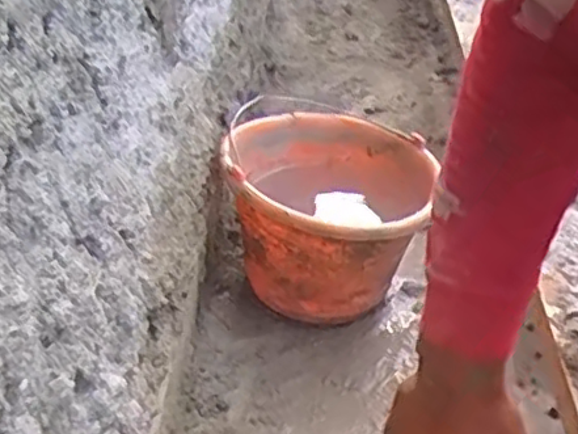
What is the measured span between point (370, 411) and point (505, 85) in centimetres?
39.8

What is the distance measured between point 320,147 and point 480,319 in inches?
17.79

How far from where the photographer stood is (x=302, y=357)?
80.7 cm

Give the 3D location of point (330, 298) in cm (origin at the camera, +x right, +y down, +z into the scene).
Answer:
(4.4, 8.5, 82.1)

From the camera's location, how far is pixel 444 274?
487 mm

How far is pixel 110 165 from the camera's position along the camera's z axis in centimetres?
52.6

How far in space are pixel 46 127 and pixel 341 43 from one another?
1.122 m

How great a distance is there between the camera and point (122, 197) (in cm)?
54.1

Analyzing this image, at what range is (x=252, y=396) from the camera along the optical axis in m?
0.755

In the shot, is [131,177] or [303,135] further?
[303,135]

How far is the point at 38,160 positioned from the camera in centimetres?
42.7

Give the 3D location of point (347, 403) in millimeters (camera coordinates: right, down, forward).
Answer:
(56, 178, 757)

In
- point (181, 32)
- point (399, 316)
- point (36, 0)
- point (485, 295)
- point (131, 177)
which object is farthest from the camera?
point (399, 316)

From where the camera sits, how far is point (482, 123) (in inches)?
18.16

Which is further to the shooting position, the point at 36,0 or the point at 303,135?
the point at 303,135

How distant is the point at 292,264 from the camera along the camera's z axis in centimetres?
79.3

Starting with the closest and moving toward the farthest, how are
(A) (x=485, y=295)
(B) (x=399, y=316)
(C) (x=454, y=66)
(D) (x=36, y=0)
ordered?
(D) (x=36, y=0)
(A) (x=485, y=295)
(B) (x=399, y=316)
(C) (x=454, y=66)

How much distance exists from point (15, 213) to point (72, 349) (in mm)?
90

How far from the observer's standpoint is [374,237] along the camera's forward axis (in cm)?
77.0

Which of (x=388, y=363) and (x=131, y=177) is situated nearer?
(x=131, y=177)

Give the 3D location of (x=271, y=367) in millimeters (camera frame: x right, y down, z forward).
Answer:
(-17, 151, 787)

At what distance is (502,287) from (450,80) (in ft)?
3.122

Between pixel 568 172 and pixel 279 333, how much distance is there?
0.429 m
